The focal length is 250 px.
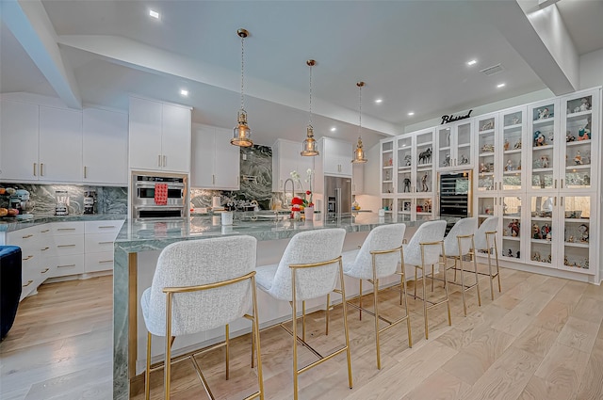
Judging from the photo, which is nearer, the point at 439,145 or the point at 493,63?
the point at 493,63

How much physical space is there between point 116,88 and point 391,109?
4459mm

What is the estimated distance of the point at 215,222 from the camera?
6.97 ft

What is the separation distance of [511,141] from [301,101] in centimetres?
356

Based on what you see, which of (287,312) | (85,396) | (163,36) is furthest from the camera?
(163,36)

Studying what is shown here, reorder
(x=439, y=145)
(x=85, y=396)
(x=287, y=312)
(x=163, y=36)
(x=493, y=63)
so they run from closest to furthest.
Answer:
(x=85, y=396)
(x=287, y=312)
(x=163, y=36)
(x=493, y=63)
(x=439, y=145)

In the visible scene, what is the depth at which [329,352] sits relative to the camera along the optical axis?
1.81 metres

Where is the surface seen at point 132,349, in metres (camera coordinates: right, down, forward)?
(-1.01, 0.89, 1.47)

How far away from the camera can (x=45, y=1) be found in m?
2.04

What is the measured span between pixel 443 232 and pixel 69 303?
3.92 meters

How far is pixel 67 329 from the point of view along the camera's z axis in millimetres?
2141

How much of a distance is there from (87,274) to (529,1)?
575 centimetres

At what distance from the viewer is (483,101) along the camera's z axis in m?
4.38

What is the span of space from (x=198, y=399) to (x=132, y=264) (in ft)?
2.83

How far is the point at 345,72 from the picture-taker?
10.9 ft

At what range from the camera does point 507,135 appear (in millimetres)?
4121

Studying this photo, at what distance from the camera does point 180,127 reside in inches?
149

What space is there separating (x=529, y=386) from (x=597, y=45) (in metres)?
4.43

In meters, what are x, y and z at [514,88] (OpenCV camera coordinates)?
(3.39, -1.77, 3.90)

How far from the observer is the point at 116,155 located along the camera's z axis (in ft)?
12.5

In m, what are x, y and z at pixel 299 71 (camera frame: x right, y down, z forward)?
(-0.03, -1.75, 3.32)

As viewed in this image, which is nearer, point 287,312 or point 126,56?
point 287,312

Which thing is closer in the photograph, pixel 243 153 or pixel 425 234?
pixel 425 234
